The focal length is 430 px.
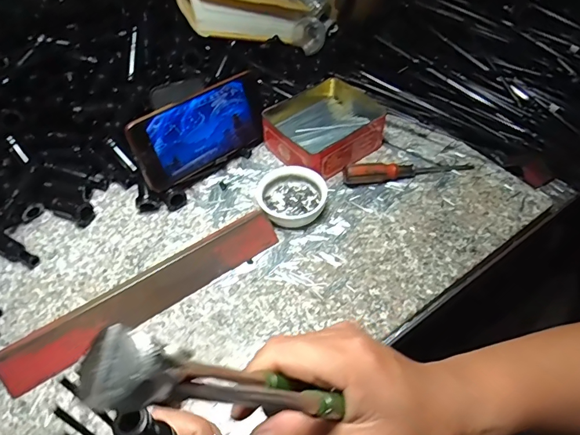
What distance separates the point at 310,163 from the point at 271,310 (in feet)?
0.55

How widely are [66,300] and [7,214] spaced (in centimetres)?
11.2

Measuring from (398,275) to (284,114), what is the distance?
0.796 feet

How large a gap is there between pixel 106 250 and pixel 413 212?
325 mm

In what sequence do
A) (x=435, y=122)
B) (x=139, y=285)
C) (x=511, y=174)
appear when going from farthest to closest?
(x=435, y=122) > (x=511, y=174) > (x=139, y=285)

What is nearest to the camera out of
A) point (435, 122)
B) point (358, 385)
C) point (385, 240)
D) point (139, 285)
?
point (358, 385)

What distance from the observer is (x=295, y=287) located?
40.3 centimetres

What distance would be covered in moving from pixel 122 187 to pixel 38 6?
0.23 meters

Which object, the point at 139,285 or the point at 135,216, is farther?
the point at 135,216

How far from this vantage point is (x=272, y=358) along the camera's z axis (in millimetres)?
207

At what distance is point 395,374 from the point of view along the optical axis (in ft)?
0.68

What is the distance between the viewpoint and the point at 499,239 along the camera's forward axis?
0.43m

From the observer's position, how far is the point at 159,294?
1.284ft

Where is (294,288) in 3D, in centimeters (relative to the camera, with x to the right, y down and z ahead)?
(0.5, 6.7, 40.2)

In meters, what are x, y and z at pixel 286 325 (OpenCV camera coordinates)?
(-0.003, 0.096, 0.378)

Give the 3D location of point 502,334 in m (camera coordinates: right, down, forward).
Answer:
(0.370, 0.204, 0.740)

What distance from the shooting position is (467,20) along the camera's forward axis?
556 mm

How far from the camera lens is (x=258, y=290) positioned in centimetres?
40.2

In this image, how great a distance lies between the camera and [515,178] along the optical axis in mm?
484

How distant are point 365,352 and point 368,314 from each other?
183 millimetres

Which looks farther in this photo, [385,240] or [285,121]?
[285,121]

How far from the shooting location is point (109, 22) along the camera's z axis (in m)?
0.54
